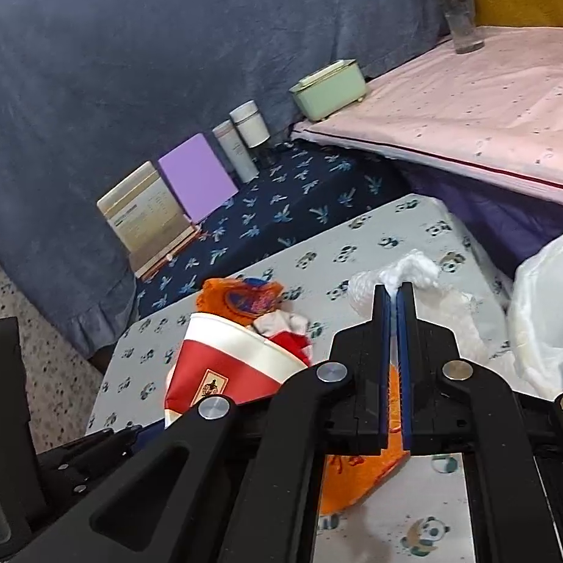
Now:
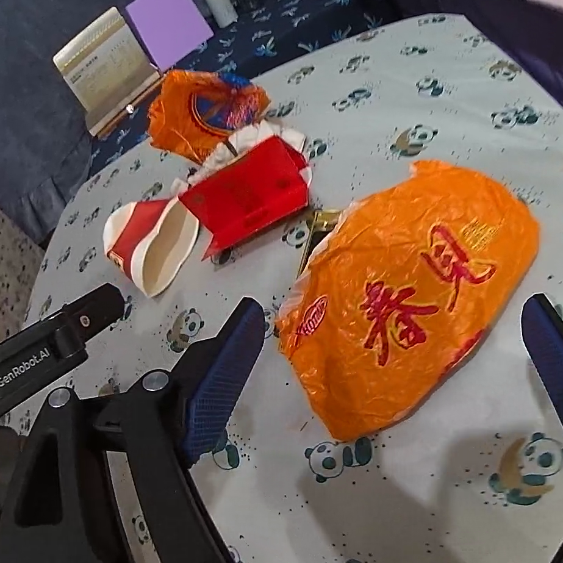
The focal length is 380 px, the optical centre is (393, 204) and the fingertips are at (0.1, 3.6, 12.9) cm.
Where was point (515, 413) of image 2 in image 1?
[419, 505]
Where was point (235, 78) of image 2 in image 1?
[255, 277]
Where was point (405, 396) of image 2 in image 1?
[355, 491]
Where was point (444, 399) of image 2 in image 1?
[378, 496]
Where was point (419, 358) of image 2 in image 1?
[361, 471]
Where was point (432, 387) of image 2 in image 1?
[370, 487]
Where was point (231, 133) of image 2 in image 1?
[255, 317]
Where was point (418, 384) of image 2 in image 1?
[362, 485]
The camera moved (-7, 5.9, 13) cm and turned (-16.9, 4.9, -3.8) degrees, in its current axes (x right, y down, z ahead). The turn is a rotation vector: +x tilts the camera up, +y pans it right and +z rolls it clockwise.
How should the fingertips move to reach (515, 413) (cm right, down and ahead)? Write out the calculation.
Same point in image 1: (419, 505)
Lens distortion: too large to triangulate
Estimated depth ~ 14.7 cm
Right of the camera ~ 5.5 cm
Down from the camera ~ 9.5 cm
From the fingertips = (right, down, depth) - fingertips = (5.5, 9.5, 14.7) - (0.1, 3.6, 12.9) = (5.4, 5.9, 1.8) cm
Would the fingertips close on that exact spot? no
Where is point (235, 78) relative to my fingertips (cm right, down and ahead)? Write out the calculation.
Same point in image 1: (255, 277)
Lens distortion: too large to triangulate
Estimated depth ~ 28.7 cm
Right of the camera ~ -13.3 cm
Down from the camera ~ -10.5 cm
From the fingertips = (right, down, depth) - fingertips = (-13.3, -10.5, 28.7) - (0.1, 3.6, 12.9) = (-13.4, -14.1, 15.8) cm
Would the fingertips close on that exact spot? no
